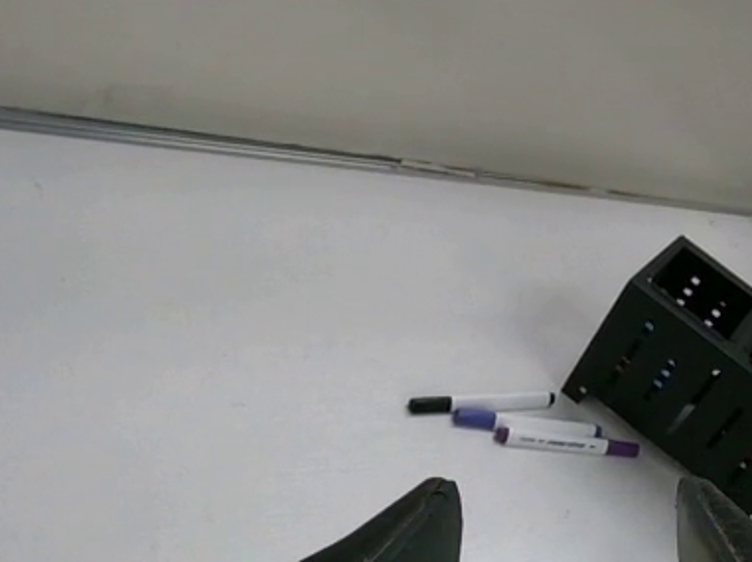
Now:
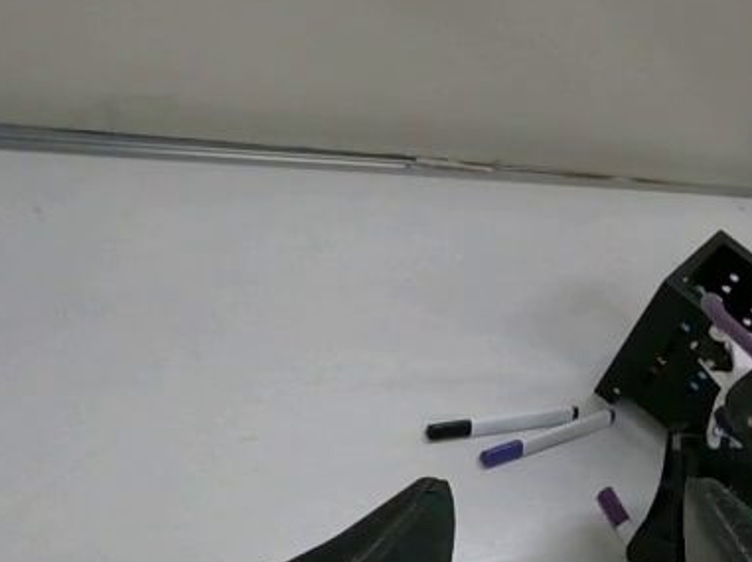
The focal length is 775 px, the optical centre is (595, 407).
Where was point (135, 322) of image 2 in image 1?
[131, 293]
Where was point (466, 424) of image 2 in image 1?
[447, 401]
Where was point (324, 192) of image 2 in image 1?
[314, 186]
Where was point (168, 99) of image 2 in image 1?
[167, 92]
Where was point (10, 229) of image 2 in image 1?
[12, 203]
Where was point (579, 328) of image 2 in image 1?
[554, 321]
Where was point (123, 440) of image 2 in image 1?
[118, 399]
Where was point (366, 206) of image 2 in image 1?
[353, 200]
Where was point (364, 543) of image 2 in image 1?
on the gripper
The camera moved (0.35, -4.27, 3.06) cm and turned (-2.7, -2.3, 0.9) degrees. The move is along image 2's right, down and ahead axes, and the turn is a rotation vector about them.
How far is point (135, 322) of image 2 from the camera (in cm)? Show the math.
Same point in image 1: (131, 293)
Lens distortion: small
Without the rotation = (131, 293) rotated by (2.7, 2.3, -0.9) degrees = (167, 265)
Shift in y = 265 - 322 = -57 px
Pixels from centre = 265 - 407 = -142 px
Depth = (focal length * move down - pixels from centre * move ahead) / shift = (775 * (-4.27) - (-142) * 3.06) / (-57) = (-3309.25 - (-434.52)) / (-57) = -2874.73 / (-57) = 50.4 cm
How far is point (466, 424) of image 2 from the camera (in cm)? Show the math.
Same point in image 1: (447, 401)
Lens distortion: small
Without the rotation = (447, 401) rotated by (2.7, 2.3, -0.9) degrees = (478, 367)
Shift in y = 367 - 424 = -57 px
Pixels from centre = 367 - 407 = -40 px
Depth = (focal length * move down - pixels from centre * move ahead) / shift = (775 * (-4.27) - (-40) * 3.06) / (-57) = (-3309.25 - (-122.4)) / (-57) = -3186.85 / (-57) = 55.9 cm
